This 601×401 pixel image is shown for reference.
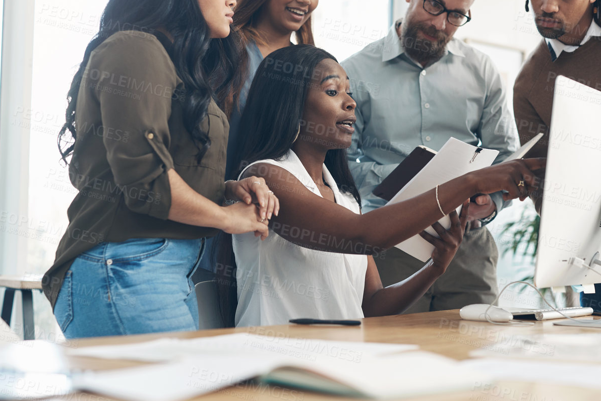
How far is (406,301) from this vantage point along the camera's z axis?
173cm

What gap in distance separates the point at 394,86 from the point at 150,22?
1200 mm

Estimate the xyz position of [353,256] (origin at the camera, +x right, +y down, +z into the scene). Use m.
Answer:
(0.14, 0.14, 1.78)

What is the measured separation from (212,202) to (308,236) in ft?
0.92

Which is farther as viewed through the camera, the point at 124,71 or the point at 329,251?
the point at 329,251

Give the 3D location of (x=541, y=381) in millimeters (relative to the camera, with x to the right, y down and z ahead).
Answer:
(260, 196, 756)

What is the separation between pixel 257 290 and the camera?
167 centimetres

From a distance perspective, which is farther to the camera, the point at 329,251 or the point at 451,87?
the point at 451,87

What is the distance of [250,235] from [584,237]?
2.51ft

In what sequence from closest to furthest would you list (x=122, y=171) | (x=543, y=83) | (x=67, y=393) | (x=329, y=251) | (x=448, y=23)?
(x=67, y=393) < (x=122, y=171) < (x=329, y=251) < (x=543, y=83) < (x=448, y=23)

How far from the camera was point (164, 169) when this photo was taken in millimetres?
1372

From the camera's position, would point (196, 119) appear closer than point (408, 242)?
Yes

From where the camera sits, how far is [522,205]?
437 centimetres

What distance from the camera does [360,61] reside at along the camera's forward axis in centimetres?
258

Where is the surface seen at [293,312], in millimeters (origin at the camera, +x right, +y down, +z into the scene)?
(-17, 267, 1662)

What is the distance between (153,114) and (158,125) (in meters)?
0.03

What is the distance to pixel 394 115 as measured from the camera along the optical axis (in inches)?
97.0

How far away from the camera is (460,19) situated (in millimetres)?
2460

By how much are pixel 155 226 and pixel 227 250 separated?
50 centimetres

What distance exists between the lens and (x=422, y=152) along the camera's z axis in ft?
5.76

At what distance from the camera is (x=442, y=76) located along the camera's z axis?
2516mm

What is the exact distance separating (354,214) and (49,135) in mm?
2005

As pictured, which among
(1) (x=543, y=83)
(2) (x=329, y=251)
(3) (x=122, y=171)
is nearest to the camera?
(3) (x=122, y=171)
